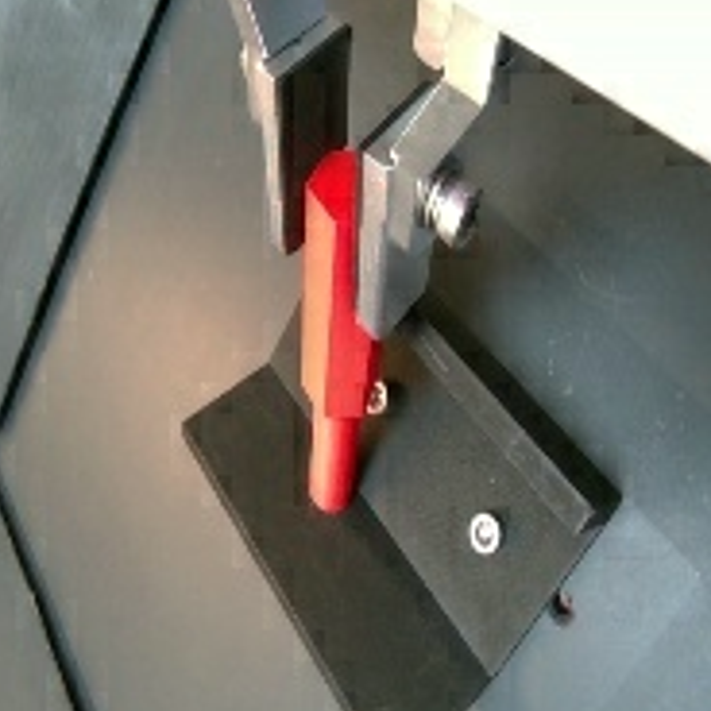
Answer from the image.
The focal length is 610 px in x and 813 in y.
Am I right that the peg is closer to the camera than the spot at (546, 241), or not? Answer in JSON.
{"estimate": true}
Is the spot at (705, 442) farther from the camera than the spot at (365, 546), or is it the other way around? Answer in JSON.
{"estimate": "spot at (365, 546)"}
